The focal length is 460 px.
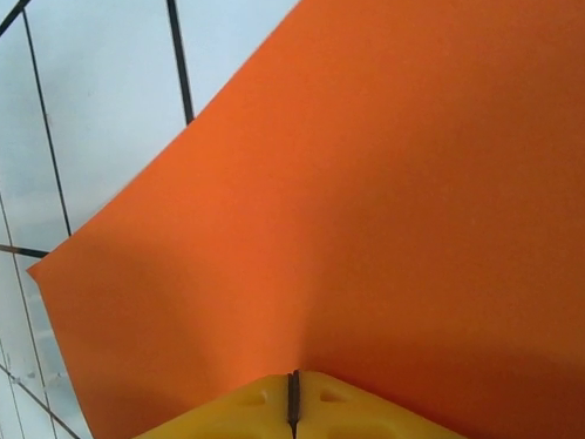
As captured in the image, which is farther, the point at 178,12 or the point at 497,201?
the point at 178,12

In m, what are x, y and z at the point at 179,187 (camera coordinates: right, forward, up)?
(-0.029, 0.118, 0.008)

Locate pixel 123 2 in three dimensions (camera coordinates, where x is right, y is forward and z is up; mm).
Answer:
(-45, 122, 57)

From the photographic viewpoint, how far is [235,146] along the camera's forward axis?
99 mm

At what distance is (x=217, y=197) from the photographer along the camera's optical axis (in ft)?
0.35

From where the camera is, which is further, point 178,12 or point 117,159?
point 117,159

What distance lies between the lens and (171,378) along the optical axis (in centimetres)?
14.1

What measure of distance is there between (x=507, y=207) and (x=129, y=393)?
6.01 inches

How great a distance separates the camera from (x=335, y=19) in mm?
76

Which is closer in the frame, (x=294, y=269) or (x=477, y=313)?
(x=477, y=313)

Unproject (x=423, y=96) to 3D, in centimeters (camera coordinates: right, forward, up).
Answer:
(1.9, 6.8, 1.8)

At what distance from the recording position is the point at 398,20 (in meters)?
0.07

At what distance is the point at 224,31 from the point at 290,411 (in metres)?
0.07

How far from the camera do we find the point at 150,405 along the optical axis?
0.515 ft

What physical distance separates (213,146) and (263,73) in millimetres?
22

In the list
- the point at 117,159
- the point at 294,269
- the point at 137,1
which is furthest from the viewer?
the point at 117,159

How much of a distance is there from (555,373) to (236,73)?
0.251 feet

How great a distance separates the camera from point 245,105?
0.10 m

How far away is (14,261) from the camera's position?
0.26 meters

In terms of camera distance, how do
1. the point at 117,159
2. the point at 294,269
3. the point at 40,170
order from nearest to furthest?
1. the point at 294,269
2. the point at 117,159
3. the point at 40,170

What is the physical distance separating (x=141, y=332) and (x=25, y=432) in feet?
0.90

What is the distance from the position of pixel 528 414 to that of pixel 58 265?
0.18m

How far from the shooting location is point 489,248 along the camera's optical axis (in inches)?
2.57
